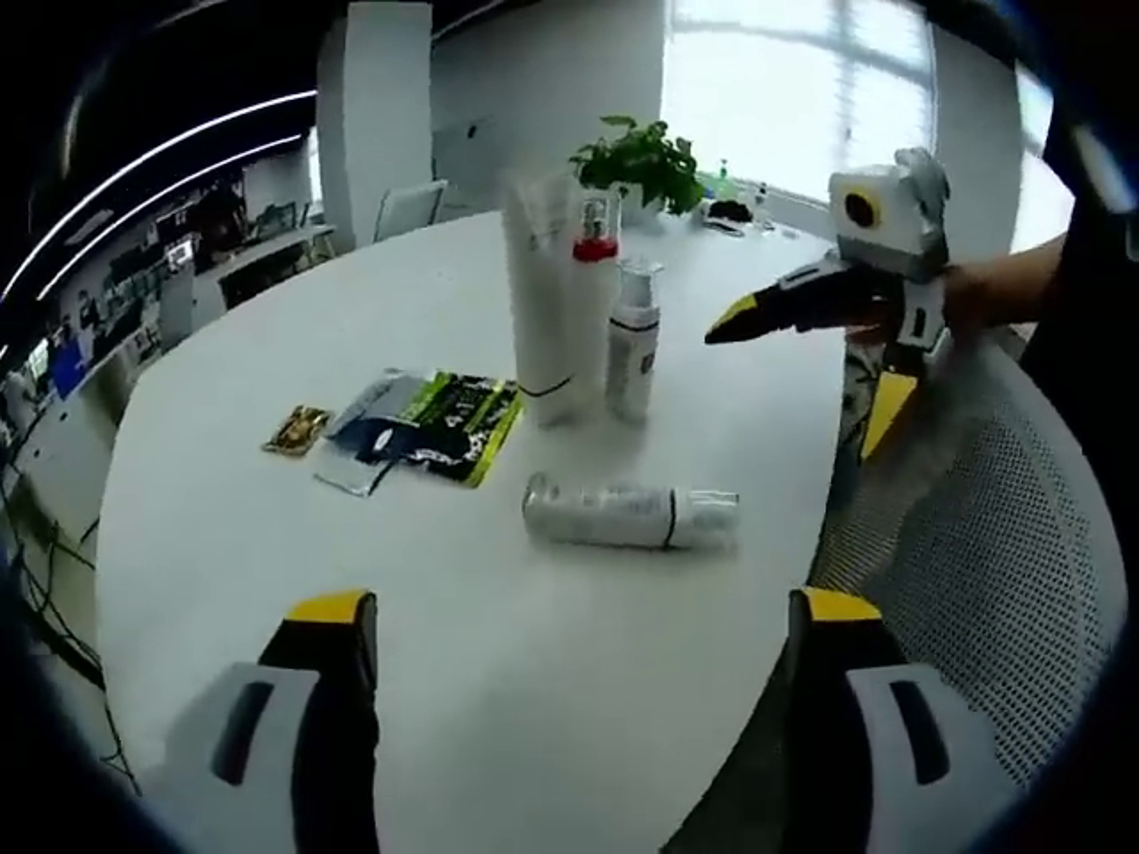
Sliding the white bottle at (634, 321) over to the potted plant would move it in the image in this vertical direction: up.
Against the white bottle, in depth from the camera, the potted plant is farther.
